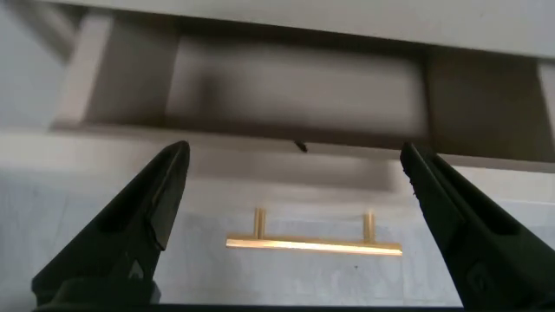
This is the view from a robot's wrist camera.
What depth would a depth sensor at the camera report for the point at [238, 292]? 587 millimeters.
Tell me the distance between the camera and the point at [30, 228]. 602 millimeters.
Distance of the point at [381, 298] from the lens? 591 millimeters.
